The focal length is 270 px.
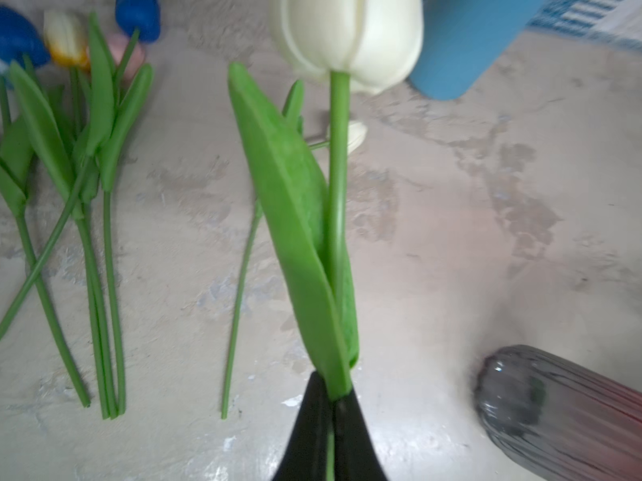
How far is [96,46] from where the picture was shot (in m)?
0.232

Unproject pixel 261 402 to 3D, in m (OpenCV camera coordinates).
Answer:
(-0.054, 0.138, 0.252)

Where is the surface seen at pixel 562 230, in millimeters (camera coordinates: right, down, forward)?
(318, -13, 343)

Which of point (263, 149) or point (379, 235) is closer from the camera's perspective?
point (263, 149)

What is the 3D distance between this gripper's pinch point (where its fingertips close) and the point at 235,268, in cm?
18.9

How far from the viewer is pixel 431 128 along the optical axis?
32.7 centimetres

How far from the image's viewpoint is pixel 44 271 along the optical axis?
0.774 ft

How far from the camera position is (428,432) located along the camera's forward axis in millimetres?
276

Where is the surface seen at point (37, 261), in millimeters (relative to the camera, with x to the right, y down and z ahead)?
(-227, 16, 223)

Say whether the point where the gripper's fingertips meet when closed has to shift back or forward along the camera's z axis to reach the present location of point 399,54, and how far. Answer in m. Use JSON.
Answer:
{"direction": "back", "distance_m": 0.028}

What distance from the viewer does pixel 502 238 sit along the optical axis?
1.063 feet

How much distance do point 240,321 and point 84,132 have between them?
0.678ft

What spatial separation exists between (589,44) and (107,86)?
66.2 cm

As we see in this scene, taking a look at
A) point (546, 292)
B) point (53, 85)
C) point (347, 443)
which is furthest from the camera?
point (546, 292)

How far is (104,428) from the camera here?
22.9cm

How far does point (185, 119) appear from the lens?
27.5 cm

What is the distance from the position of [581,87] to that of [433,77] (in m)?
0.285

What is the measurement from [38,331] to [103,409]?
0.081 metres

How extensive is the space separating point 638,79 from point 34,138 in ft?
2.598

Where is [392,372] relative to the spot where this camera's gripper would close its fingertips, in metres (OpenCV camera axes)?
(0.071, 0.078, 0.182)

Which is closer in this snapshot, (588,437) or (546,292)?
(588,437)

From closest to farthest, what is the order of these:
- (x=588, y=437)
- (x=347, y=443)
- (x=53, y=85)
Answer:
(x=347, y=443) → (x=588, y=437) → (x=53, y=85)

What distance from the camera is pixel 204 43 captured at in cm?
29.0

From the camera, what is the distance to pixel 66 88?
0.256m

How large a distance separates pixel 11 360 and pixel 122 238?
117 mm

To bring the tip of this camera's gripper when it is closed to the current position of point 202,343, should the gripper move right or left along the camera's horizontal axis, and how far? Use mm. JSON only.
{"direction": "left", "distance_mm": 109}

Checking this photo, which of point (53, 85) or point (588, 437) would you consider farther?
point (53, 85)
